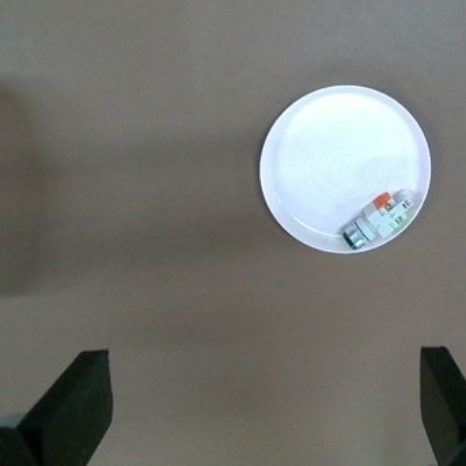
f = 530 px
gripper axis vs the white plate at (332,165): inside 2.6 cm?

No.

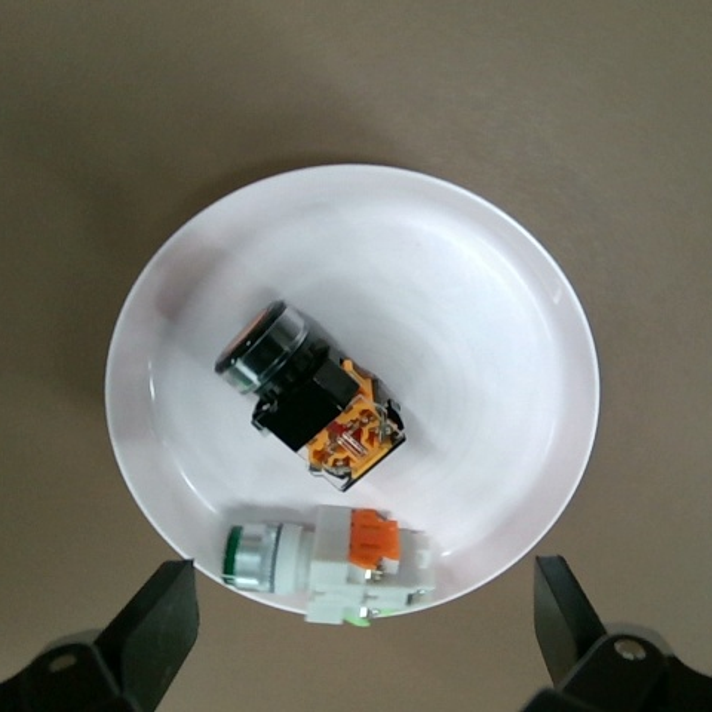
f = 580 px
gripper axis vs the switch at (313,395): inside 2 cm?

No.

